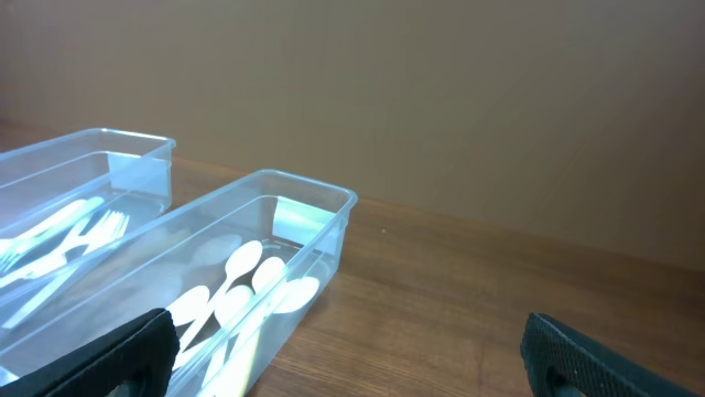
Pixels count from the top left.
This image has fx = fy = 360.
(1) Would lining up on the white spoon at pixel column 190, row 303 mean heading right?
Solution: no
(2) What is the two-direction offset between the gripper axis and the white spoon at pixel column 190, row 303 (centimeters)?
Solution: You'd move 15.3 cm to the left and 16.2 cm down.
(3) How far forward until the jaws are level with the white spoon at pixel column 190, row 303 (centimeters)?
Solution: About 19.3 cm along the axis.
